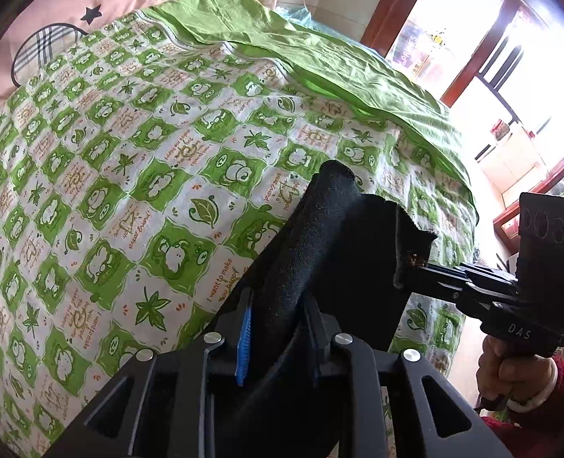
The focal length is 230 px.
how far is the spot at pixel (x=232, y=94) from the spot at pixel (x=240, y=247) in real life
Report lengths in cm. Format: JSON
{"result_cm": 17.6}

how far is the spot at pixel (x=291, y=74) from the spot at pixel (x=202, y=221) in real life
Report lengths in cm. Format: JSON
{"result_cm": 24.7}

how far is the spot at pixel (x=455, y=256) from the spot at pixel (x=409, y=303) in real life
Report lengths in cm. Format: JSON
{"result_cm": 9.8}

Depth to the spot at pixel (x=232, y=94), please. Report lengths in cm. Format: JSON
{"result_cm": 21.7}

